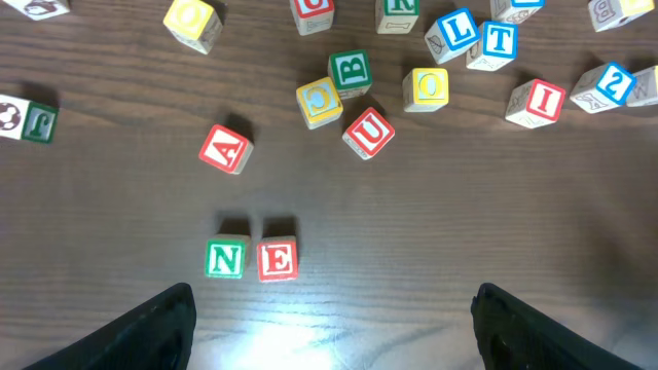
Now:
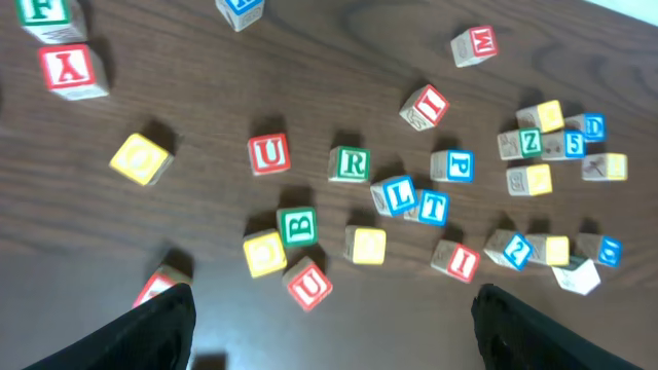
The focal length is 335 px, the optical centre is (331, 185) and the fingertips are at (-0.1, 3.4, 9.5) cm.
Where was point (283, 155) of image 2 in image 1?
[326, 1]
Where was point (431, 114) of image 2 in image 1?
out of view
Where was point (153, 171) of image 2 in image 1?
[202, 26]
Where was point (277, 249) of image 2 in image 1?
[330, 93]
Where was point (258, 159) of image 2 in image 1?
[301, 5]
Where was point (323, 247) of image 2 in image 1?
[381, 103]
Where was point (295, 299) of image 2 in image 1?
[355, 148]
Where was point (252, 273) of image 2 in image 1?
[309, 121]
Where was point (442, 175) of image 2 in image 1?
[506, 6]
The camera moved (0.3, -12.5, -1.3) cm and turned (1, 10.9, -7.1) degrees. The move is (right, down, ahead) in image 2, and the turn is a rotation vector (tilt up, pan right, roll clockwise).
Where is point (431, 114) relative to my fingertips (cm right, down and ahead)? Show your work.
In image 1: out of view, so can't triangulate
Estimated depth ≈ 31.8 cm
Right of the camera = (x − centre x) × depth / focal length = (431 − 331) × 31.8 / 335 = 9.5 cm
Down from the camera = (y − centre y) × depth / focal length = (114 − 185) × 31.8 / 335 = -6.7 cm
Offset = (right, down, depth) − fingertips = (9.5, -6.7, 31.8) − (-0.1, 3.4, 9.5) = (9.6, -10.1, 22.3) cm
Between the fingers? no
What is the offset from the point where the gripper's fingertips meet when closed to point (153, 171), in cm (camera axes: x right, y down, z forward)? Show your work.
In image 1: (202, 26)
Lens distortion: small
Without the rotation = (202, 26) rotated by (-1, -10.9, 7.1) degrees = (147, -1)
Shift in y = -1 − 171 = -172 px
Pixels from centre = -1 − 185 = -186 px
Depth = (focal length × move down − pixels from centre × move ahead) / shift = (335 × (-12.5) − (-186) × (-1.3)) / (-172) = (-4187.5 − 241.8) / (-172) = -4429.3 / (-172) = 25.8 cm
Right of the camera = (x − centre x) × depth / focal length = (153 − 331) × 25.8 / 335 = -13.7 cm
Down from the camera = (y − centre y) × depth / focal length = (171 − 185) × 25.8 / 335 = -1.1 cm
Offset = (right, down, depth) − fingertips = (-13.7, -1.1, 25.8) − (-0.1, 3.4, 9.5) = (-13.6, -4.5, 16.3) cm
Between the fingers? no
